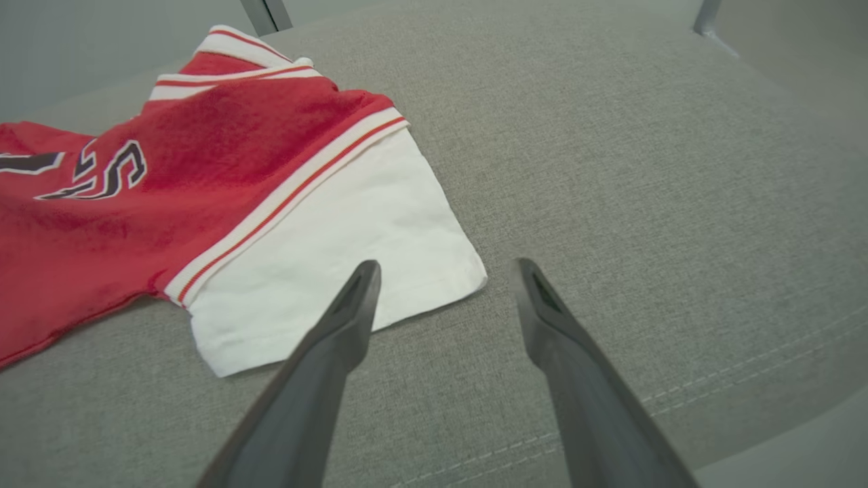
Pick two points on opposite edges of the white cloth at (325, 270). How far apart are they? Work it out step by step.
Actual size ≈ 13.5 cm
Opposite edges: (196, 341), (447, 204)
Apparent size = sqrt((447 - 196)^2 + (341 - 204)^2) = 286 px
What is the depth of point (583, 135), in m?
0.203
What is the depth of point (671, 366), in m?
0.140
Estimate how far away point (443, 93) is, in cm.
24.1
